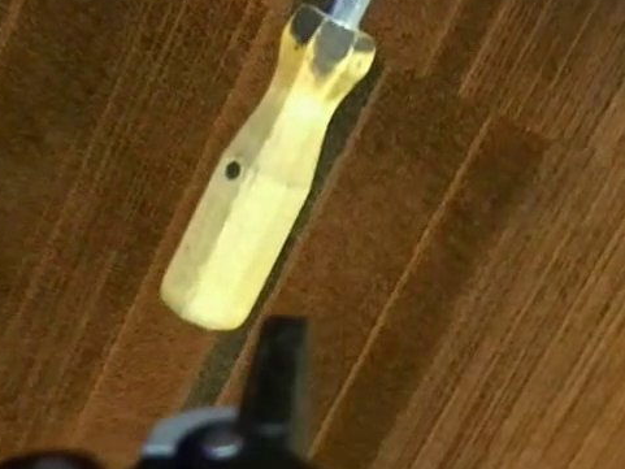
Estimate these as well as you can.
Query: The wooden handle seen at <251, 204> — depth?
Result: Looks like 33.9 cm.
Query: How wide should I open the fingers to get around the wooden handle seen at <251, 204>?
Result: 3.2 cm or so.
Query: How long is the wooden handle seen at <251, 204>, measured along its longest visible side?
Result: I'd guess 12.1 cm.
